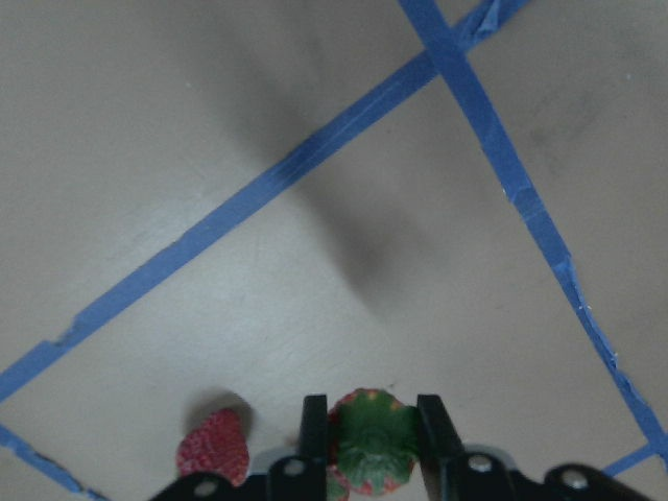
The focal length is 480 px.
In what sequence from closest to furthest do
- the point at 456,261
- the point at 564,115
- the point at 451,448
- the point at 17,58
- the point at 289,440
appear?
the point at 451,448 < the point at 17,58 < the point at 564,115 < the point at 456,261 < the point at 289,440

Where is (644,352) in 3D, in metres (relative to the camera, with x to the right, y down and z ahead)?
(0.147, 0.048, 0.229)

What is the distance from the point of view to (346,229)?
188mm

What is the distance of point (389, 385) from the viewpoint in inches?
8.75

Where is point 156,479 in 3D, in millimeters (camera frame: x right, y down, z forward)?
(-86, 109, 232)

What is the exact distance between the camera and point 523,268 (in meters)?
0.20

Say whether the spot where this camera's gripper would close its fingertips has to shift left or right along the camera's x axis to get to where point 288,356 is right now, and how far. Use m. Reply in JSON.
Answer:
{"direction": "left", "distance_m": 0.033}

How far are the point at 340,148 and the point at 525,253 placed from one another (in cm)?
8.9

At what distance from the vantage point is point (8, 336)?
7.57 inches

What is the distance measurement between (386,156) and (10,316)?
15.8cm

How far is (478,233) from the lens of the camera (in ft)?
0.64

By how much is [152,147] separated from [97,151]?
19 mm

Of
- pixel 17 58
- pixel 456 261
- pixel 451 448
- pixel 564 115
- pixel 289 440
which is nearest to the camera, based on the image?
pixel 451 448

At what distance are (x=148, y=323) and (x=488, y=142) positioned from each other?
150mm

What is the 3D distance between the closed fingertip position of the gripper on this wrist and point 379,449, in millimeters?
26

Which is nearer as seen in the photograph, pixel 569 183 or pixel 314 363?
pixel 569 183

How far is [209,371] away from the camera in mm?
209

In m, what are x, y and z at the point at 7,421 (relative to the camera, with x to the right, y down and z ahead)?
(-0.142, 0.074, 0.209)

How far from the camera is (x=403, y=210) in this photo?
187 millimetres

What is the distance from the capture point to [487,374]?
0.739 ft

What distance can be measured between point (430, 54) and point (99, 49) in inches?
4.23

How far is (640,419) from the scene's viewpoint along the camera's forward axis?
24.8cm

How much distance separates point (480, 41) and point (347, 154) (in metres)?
0.06

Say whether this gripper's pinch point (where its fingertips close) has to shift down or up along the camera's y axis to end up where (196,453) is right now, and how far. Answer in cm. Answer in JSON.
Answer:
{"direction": "down", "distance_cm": 2.6}

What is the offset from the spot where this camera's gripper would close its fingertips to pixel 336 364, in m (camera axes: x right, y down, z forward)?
(-0.012, -0.008, 0.054)

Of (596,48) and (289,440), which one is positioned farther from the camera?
(289,440)
